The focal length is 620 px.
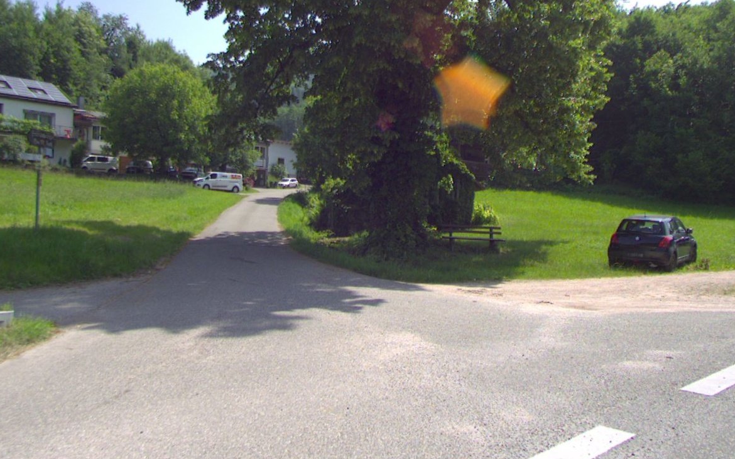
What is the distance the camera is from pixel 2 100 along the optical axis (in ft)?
185

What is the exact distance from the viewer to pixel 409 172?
2121 cm

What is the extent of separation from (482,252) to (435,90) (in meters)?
5.03

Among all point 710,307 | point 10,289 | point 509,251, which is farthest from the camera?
point 509,251

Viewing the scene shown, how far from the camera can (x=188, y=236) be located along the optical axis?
21.7m

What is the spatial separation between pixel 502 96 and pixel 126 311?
12.8 metres

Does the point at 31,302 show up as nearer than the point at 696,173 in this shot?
Yes

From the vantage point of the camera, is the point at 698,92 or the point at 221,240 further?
the point at 698,92

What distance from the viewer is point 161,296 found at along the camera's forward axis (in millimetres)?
9965

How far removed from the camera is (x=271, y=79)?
21.9m

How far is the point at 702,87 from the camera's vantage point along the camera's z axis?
52.2 metres

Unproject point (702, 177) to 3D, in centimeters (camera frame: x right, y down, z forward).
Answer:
(2624, -400, 5063)

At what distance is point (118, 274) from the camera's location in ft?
40.7

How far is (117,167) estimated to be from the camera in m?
71.0

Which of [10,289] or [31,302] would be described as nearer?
[31,302]

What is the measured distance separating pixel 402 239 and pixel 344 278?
7542 mm

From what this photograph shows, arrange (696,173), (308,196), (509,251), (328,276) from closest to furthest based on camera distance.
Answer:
(328,276), (509,251), (308,196), (696,173)

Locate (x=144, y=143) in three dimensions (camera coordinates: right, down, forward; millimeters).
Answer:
(-22491, -8338, 61473)

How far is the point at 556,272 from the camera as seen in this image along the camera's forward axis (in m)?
15.6

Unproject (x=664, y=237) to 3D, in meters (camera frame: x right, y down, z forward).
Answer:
(7.93, 0.19, 17.28)

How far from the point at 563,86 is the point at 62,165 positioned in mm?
55788

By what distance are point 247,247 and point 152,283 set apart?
25.5ft

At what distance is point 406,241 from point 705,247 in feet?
33.7
